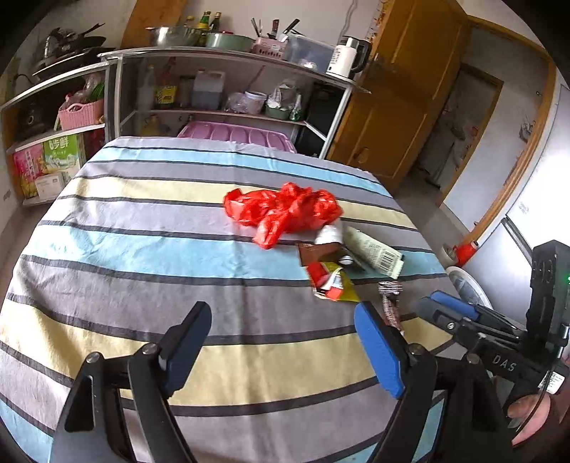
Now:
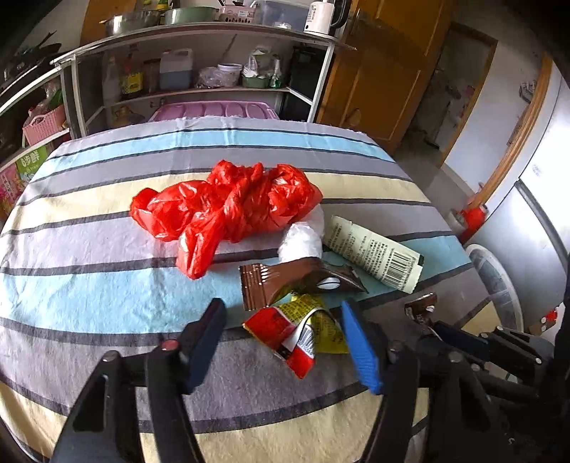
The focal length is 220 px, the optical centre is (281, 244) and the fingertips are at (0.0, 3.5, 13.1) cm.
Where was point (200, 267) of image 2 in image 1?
[272, 241]
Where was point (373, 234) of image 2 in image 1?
[372, 239]
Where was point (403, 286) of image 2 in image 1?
[390, 273]
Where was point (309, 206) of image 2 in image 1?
[335, 216]
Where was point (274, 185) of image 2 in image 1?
[318, 201]
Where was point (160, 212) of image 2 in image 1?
[248, 205]
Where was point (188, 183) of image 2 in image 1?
[269, 192]
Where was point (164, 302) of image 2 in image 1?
[243, 261]
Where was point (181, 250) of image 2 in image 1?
[259, 230]
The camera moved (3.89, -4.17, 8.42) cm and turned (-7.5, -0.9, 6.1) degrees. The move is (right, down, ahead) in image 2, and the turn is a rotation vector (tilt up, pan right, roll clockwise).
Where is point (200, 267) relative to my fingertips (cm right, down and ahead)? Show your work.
Match in image 1: (272, 241)
Lens distortion: small
Without the rotation = (272, 241) rotated by (7.5, 0.9, -6.1) degrees = (274, 213)
Disparity in x = 274 - 200 = 74 px
Pixels from centre = 274 - 281 = -7 px
Depth = (focal length * move right - pixels from centre * move ahead) / disparity = (220 * 3.89 - (-7) * 8.42) / 74 = (855.8 - (-58.94)) / 74 = 914.74 / 74 = 12.4 cm
Right of the camera ~ -4.8 cm
Down from the camera ~ 1.3 cm
From the fingertips = (right, down, depth) - fingertips = (-4.8, 1.3, 12.4) - (0.0, 3.5, 13.1) = (-4.8, -2.2, -0.7) cm
Is that point where the fingertips would close? no
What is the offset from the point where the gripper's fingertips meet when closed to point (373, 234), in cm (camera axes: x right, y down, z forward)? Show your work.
Match in image 1: (372, 239)
Lens distortion: small
Without the rotation = (372, 239) rotated by (7.5, 0.9, -6.1) degrees = (375, 200)
Disparity in y = 200 - 234 = -34 px
Pixels from centre = 200 - 244 = -44 px
Depth = (focal length * move down - pixels from centre * move ahead) / disparity = (220 * (-4.17) - (-44) * 8.42) / (-34) = (-917.4 - (-370.48)) / (-34) = -546.92 / (-34) = 16.1 cm
Right of the camera ~ 7.1 cm
Down from the camera ~ -0.8 cm
From the fingertips = (right, down, depth) - fingertips = (7.1, -0.8, 16.1) - (0.0, 3.5, 13.1) = (7.1, -4.3, 3.0) cm
Is that point where the fingertips would close? no
